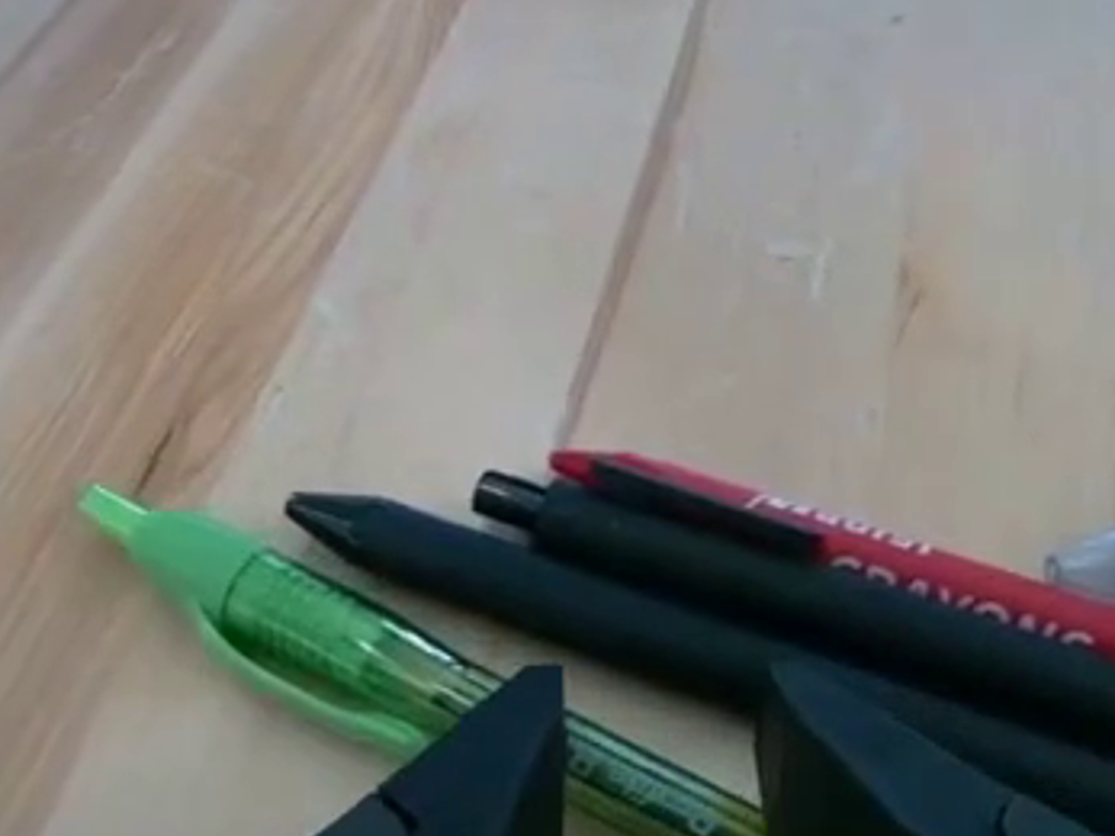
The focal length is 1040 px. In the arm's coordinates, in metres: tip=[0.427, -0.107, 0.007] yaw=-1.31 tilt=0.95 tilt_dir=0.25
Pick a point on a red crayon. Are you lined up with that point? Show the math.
Red crayon: pixel (946, 573)
Going straight down, the gripper lands at: (662, 740)
Error right in the picture ≈ 0.033 m
Error up in the picture ≈ 0.018 m
Picture right, in the arm's axes = (cos(yaw), sin(yaw)) = (cos(-1.31), sin(-1.31)) = (0.258, -0.966)
Picture up, in the arm's axes = (-sin(yaw), cos(yaw)) = (0.966, 0.258)
Move = error right × picture right + error up × picture up = 0.033 × (0.258, -0.966) + 0.018 × (0.966, 0.258) = (0.026, -0.027) m
Target = tip + move = (0.427, -0.107) + (0.026, -0.027) = (0.453, -0.134) m
Distance to move = √(0.026² + (-0.027)²) = 0.037 m
Lined up (within 0.02 m)? 0.037 ≥ 0.02, so no
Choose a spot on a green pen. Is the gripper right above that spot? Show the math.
Green pen: pixel (377, 651)
Going straight down, the gripper lands at: (662, 740)
Error right in the picture ≈ -0.032 m
Error up in the picture ≈ 0.009 m
Picture right, in the arm's axes = (cos(yaw), sin(yaw)) = (cos(-1.31), sin(-1.31)) = (0.258, -0.966)
Picture up, in the arm's axes = (-sin(yaw), cos(yaw)) = (0.966, 0.258)
Move = error right × picture right + error up × picture up = -0.032 × (0.258, -0.966) + 0.009 × (0.966, 0.258) = (0.000, 0.033) m
Target = tip + move = (0.427, -0.107) + (0.000, 0.033) = (0.427, -0.074) m
Distance to move = √(0.000² + 0.033²) = 0.033 m
Lined up (within 0.02 m)? 0.033 ≥ 0.02, so no
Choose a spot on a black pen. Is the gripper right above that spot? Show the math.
Black pen: pixel (827, 641)
Going straight down, the gripper lands at: (662, 740)
Error right in the picture ≈ 0.020 m
Error up in the picture ≈ 0.011 m
Picture right, in the arm's axes = (cos(yaw), sin(yaw)) = (cos(-1.31), sin(-1.31)) = (0.258, -0.966)
Picture up, in the arm's axes = (-sin(yaw), cos(yaw)) = (0.966, 0.258)
Move = error right × picture right + error up × picture up = 0.020 × (0.258, -0.966) + 0.011 × (0.966, 0.258) = (0.016, -0.016) m
Target = tip + move = (0.427, -0.107) + (0.016, -0.016) = (0.443, -0.123) m
Distance to move = √(0.016² + (-0.016)²) = 0.023 m
Lined up (within 0.02 m)? 0.023 ≥ 0.02, so no
